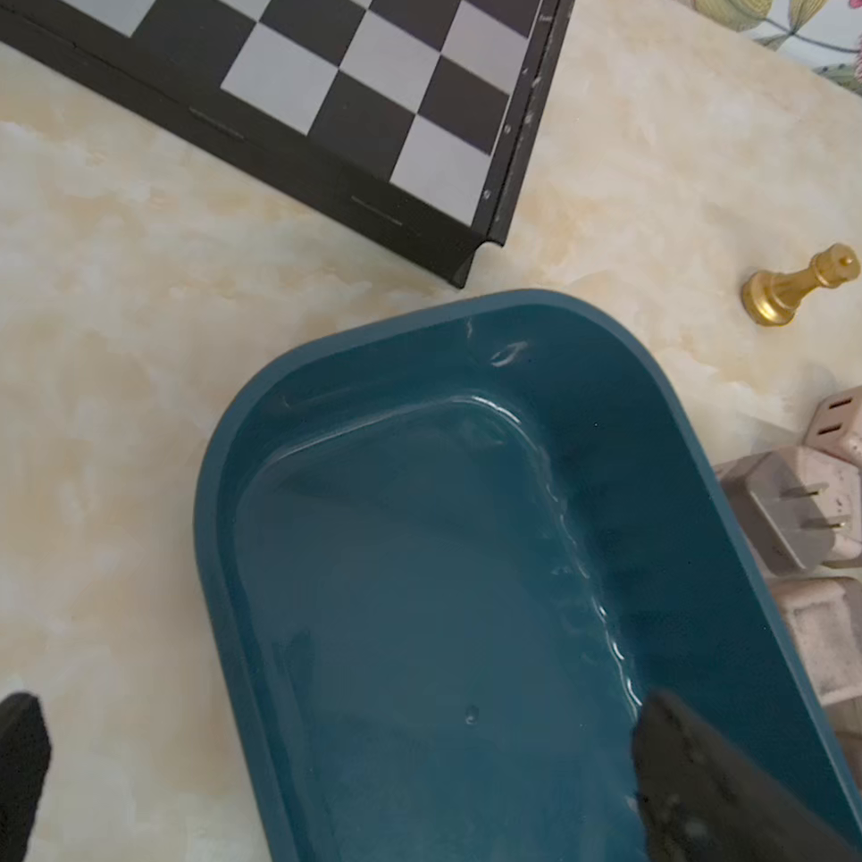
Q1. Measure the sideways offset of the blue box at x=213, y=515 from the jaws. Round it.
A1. Left: 3 centimetres

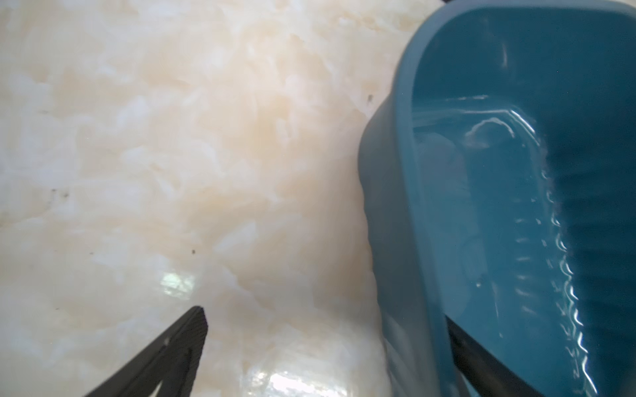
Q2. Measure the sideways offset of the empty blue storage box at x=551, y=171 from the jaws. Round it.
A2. Right: 16 centimetres

